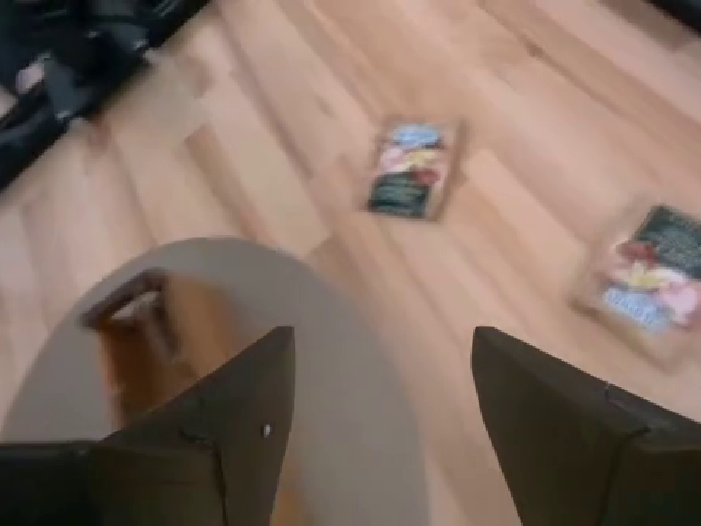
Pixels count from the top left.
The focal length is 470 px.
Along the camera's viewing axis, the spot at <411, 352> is 29.6 cm out.
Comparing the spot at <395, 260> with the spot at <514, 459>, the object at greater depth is the spot at <395, 260>.
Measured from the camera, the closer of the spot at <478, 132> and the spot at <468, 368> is the spot at <468, 368>.
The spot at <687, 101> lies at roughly 27.8 cm from the camera.
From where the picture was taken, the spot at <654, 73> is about 29.0 cm away.
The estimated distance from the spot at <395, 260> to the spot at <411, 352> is 6.2 cm.
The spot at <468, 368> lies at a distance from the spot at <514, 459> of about 20.0 cm.
